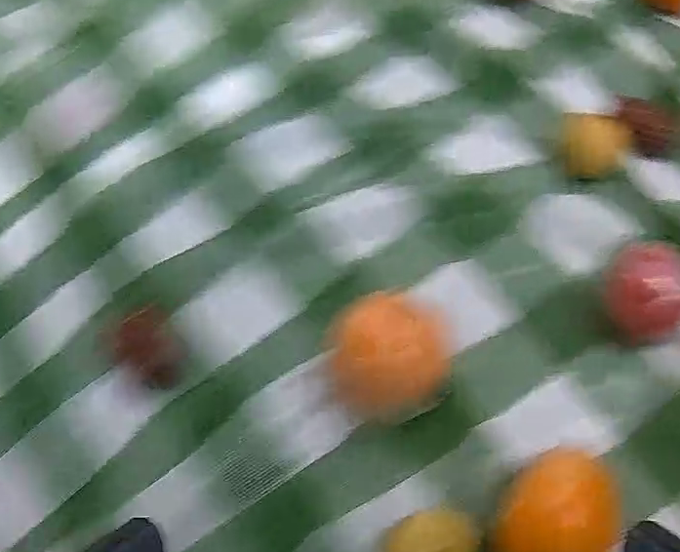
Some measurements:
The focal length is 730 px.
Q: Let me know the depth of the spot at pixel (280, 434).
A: 24.4 centimetres.
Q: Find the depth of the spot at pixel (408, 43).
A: 34.3 centimetres.
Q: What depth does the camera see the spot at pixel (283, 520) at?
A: 22.5 centimetres.
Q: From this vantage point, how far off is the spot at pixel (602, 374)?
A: 22.9 centimetres.
